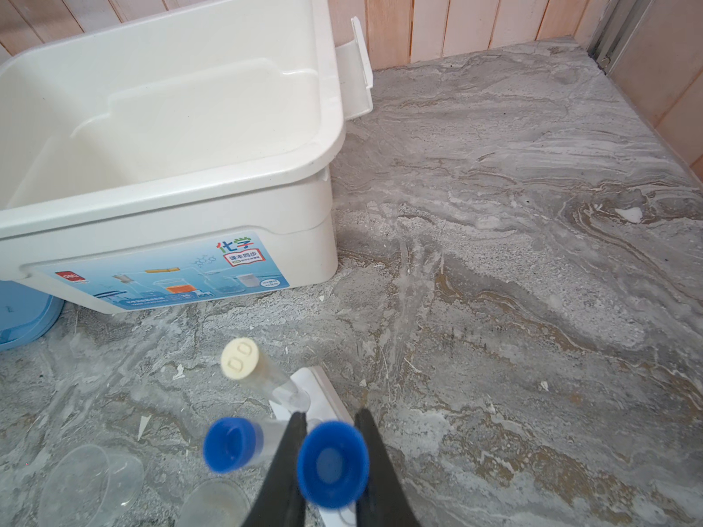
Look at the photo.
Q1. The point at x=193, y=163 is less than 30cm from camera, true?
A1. no

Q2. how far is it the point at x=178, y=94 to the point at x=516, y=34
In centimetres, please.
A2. Around 48.8cm.

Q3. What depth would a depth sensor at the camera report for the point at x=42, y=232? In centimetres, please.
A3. I'd say 16.9cm.

